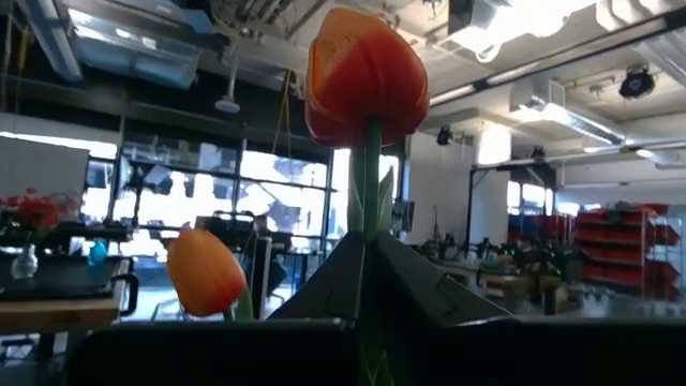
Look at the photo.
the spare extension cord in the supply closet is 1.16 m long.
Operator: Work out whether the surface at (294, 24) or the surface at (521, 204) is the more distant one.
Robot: surface at (521, 204)
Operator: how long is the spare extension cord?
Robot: the spare extension cord is 1.16 m long.
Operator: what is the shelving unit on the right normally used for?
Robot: storing things
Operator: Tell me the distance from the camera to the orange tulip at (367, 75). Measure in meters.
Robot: 0.10
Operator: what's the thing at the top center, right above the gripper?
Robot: an orange-red tulip
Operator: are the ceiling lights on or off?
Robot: the ceiling lights are on.
